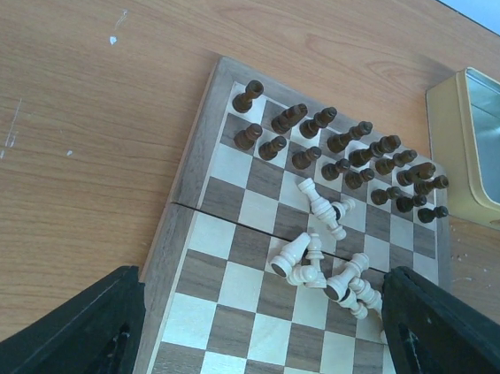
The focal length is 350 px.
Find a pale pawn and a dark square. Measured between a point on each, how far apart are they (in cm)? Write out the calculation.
Pale pawn: pixel (290, 255), depth ~ 25.8 cm
Dark square: pixel (202, 276), depth ~ 23.9 cm
Gap across the image ~ 6.4 cm
Depth gap = 25.8 - 23.9 = 1.9 cm
Total distance = sqrt(gap across the image**2 + depth gap**2) = sqrt(6.4**2 + 1.9**2) = 6.7 cm
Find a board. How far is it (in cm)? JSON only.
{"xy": [225, 183], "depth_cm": 27.0}
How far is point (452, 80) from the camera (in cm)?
43.7
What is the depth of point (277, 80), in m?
0.361
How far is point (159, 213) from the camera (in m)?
0.266
